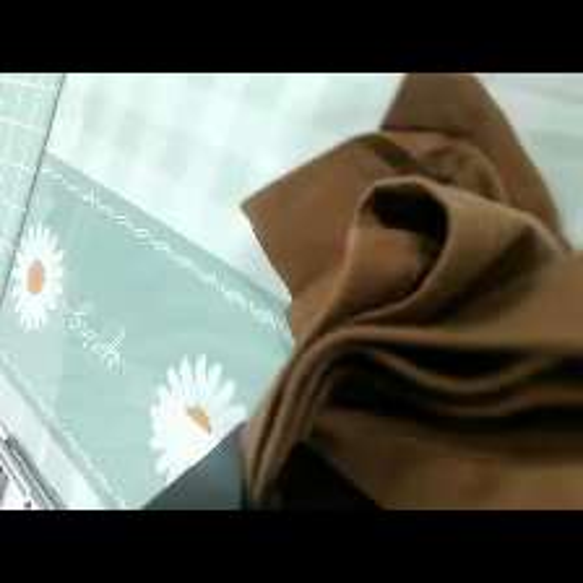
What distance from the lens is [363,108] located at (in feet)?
1.248

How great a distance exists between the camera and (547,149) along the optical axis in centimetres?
30.7

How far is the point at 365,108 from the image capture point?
1.241 ft

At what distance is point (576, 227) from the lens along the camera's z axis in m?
0.295

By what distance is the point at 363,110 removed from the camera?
0.380 m

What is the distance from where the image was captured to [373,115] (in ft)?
1.227

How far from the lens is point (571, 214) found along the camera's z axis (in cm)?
29.7

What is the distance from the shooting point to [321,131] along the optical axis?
1.325 feet
